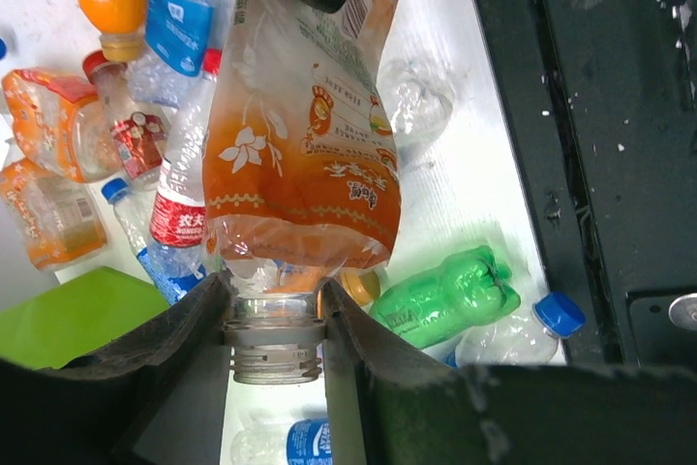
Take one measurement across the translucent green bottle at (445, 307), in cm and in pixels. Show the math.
True span: about 5.5 cm
Endpoints: (431, 269), (455, 333)
Apparent span = sqrt((455 - 431)^2 + (333 - 269)^2) = 68 px
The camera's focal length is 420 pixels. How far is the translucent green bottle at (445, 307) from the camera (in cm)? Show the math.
Distance from the camera = focal length * true span / apparent span = 420 * 5.5 / 68 = 34.0 cm
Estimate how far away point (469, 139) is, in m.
0.322
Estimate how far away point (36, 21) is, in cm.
49.3
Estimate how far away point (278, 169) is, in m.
0.110
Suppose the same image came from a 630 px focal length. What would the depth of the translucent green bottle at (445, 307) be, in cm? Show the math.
Distance from the camera = focal length * true span / apparent span = 630 * 5.5 / 68 = 51.0 cm
